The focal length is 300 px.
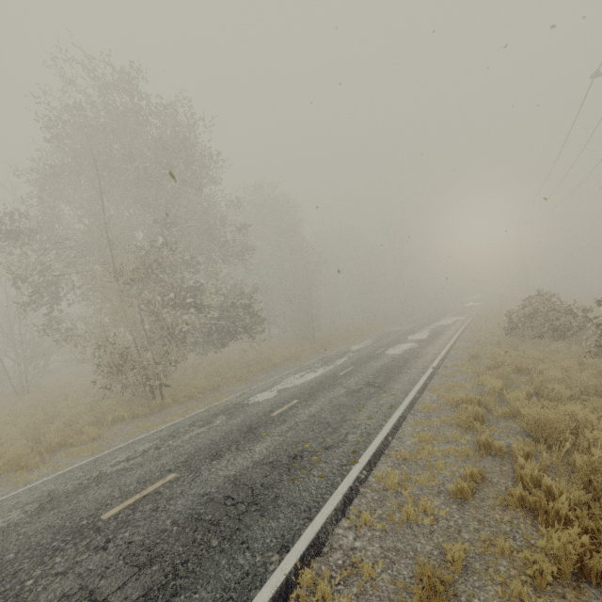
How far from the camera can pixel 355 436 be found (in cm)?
759

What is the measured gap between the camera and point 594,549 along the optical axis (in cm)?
386

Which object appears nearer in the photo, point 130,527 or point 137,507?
point 130,527

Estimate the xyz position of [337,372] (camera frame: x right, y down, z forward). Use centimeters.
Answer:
(172, 341, 1427)

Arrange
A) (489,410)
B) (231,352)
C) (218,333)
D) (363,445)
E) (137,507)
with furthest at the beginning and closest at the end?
1. (231,352)
2. (218,333)
3. (489,410)
4. (363,445)
5. (137,507)

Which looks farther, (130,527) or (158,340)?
(158,340)

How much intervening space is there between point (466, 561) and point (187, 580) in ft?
12.2

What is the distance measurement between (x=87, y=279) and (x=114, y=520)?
13027mm

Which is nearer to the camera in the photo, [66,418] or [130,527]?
[130,527]

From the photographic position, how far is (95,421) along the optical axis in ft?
41.1

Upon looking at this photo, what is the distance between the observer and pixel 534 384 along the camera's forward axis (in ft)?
30.3

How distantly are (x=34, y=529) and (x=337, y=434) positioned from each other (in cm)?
628

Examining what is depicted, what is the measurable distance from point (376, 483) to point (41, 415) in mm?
16199

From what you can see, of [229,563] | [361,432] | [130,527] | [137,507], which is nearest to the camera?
[229,563]

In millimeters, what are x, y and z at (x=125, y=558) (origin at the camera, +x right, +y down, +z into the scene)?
(-2607, 3823, 4473)

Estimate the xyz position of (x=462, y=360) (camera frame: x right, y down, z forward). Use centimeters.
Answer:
(750, 278, 1400)

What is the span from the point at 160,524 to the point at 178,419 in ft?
20.2

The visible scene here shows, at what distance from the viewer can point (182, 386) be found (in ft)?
54.4

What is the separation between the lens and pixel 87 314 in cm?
2516

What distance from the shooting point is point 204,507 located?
17.9ft

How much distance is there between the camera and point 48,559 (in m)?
4.64
